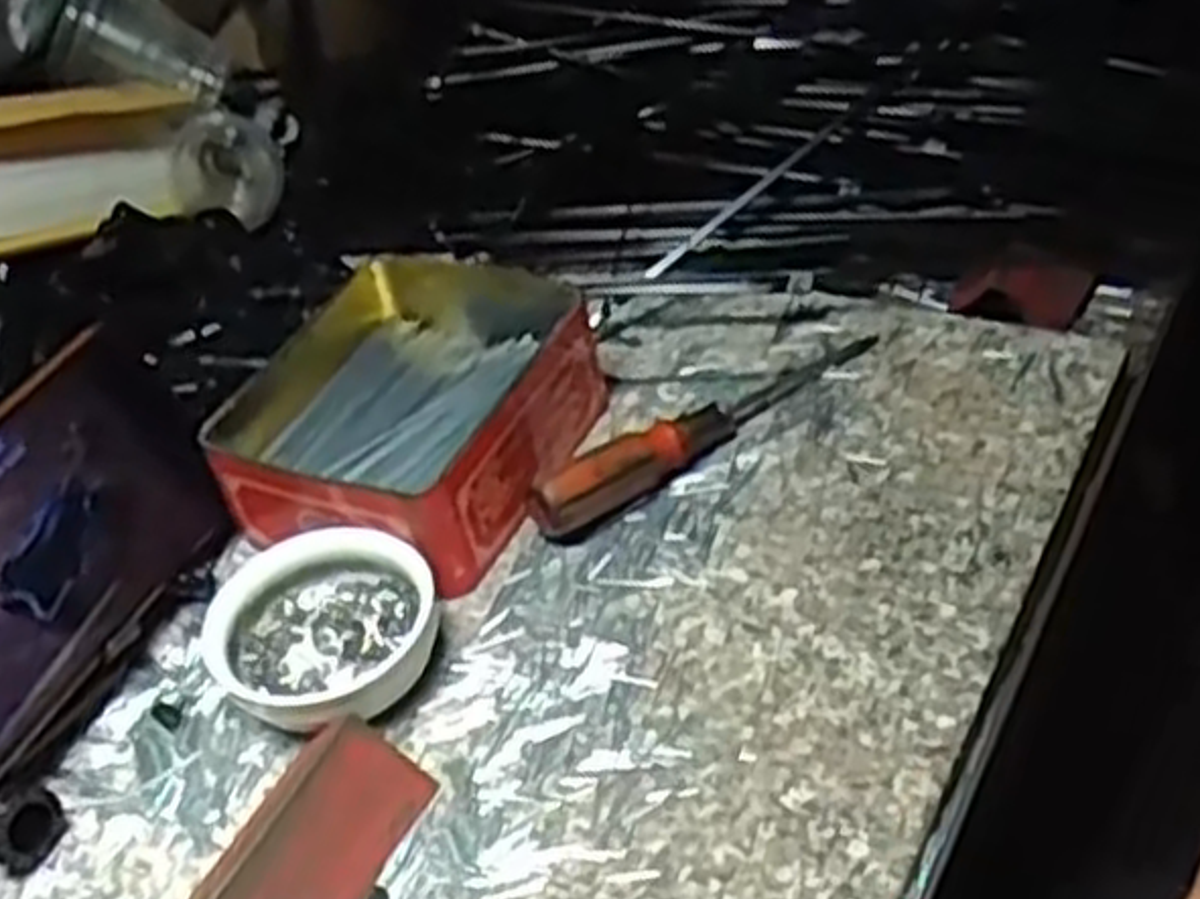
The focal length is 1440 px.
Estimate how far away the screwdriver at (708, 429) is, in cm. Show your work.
Opposite edges: (547, 538), (871, 336)
Physical size parallel to the image plane ≈ 13.6 cm
Apparent size = √((871 − 547)² + (538 − 336)²) = 382 px
Distance = focal length × physical size / apparent size = 1440 × 13.6 / 382 = 51.3 cm
